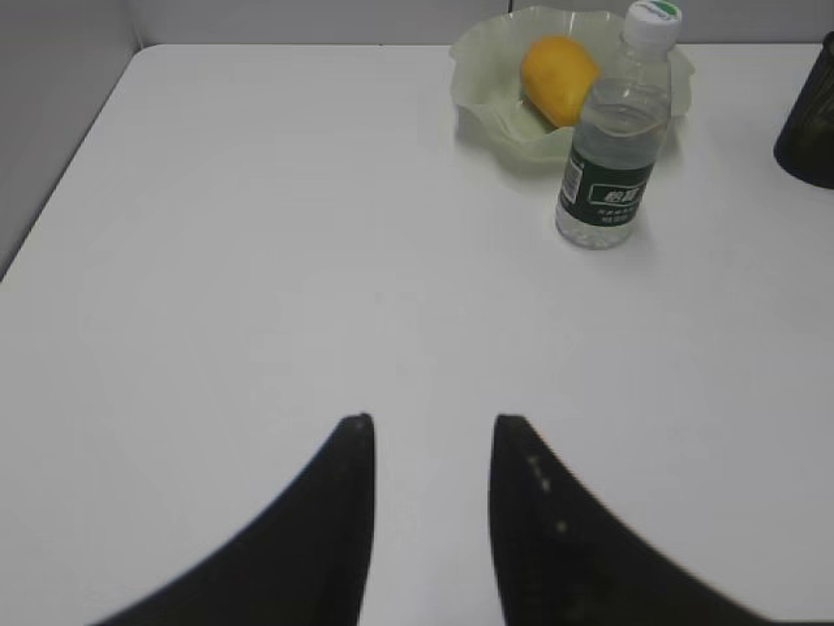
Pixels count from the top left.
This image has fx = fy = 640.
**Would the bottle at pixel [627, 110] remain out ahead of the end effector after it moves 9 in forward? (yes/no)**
Yes.

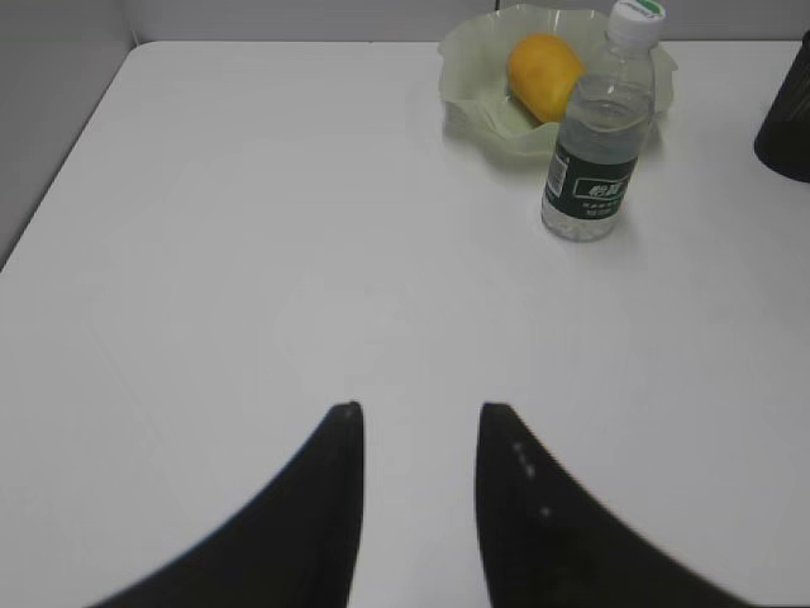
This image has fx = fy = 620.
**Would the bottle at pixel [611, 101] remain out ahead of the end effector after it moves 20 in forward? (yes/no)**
No.

